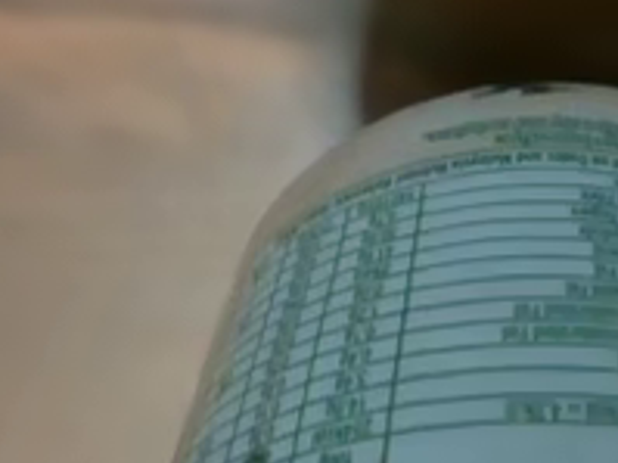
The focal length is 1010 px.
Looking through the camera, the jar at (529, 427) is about 6.3 cm away.
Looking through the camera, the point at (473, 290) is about 7.3 cm away.
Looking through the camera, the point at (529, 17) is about 11.5 cm away.
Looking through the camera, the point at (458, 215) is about 8.0 cm away.
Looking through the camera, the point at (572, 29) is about 11.4 cm away.
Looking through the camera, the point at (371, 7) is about 12.2 cm away.
